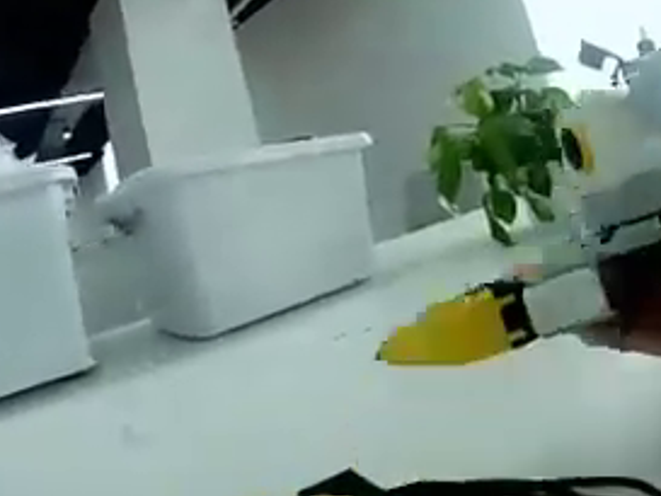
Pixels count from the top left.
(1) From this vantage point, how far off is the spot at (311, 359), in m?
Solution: About 0.50 m.
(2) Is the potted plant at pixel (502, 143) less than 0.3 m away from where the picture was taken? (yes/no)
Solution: No.
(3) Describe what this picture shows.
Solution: A tilted, blurry view of a white table with white plastic bins on the left, a leafy green plant on the right, and a yellow-tipped gripper-like object in front of the plant.
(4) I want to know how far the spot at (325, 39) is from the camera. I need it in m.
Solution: About 3.53 m.
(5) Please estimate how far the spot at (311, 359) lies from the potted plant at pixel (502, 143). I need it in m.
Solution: About 0.51 m.
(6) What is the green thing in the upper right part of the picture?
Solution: It is a leafy plant.
